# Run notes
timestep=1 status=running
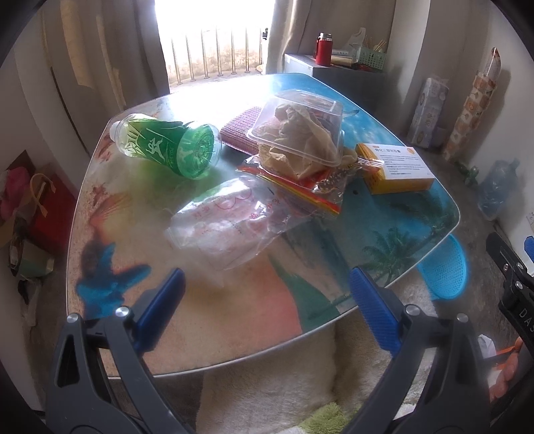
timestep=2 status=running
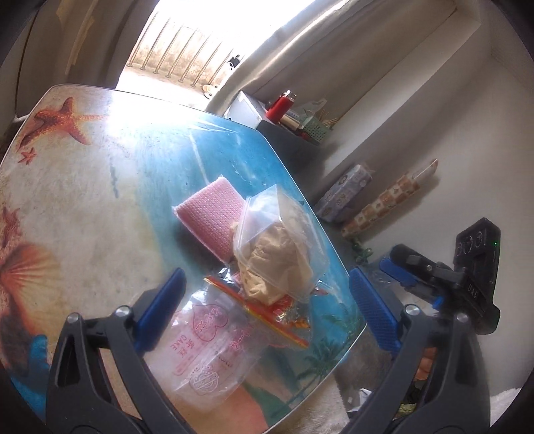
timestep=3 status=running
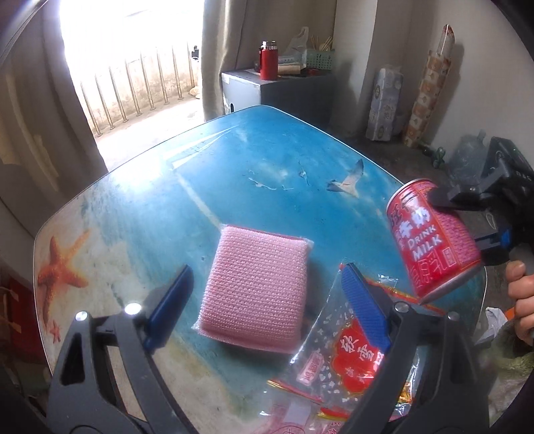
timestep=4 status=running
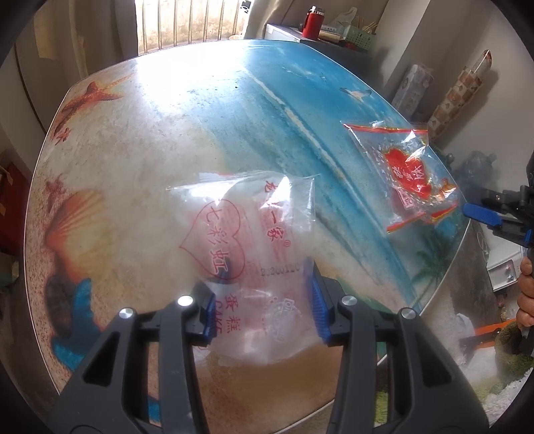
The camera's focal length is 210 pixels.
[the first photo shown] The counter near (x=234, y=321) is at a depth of 15.7 cm.
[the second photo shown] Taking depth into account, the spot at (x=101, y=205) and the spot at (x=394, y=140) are 177.4 cm apart.
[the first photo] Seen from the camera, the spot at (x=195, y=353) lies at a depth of 13.8 cm.
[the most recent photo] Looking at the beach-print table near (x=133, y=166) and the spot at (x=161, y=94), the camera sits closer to the beach-print table near (x=133, y=166).
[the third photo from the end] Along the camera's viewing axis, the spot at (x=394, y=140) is 135.2 cm out.
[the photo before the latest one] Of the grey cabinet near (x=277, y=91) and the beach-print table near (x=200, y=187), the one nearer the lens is the beach-print table.
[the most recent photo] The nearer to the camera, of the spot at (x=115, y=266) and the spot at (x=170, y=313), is the spot at (x=170, y=313).
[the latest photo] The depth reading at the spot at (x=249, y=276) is 11.4 cm.
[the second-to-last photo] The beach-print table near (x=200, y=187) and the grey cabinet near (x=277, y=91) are 75.0 cm apart.
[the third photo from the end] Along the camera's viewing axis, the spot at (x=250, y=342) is 16.4 cm out.
